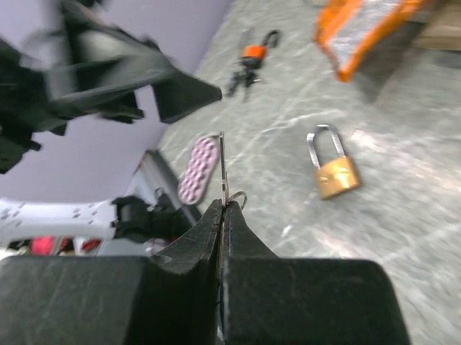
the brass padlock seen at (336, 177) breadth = 4.9 centimetres
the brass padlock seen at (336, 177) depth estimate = 38.7 centimetres
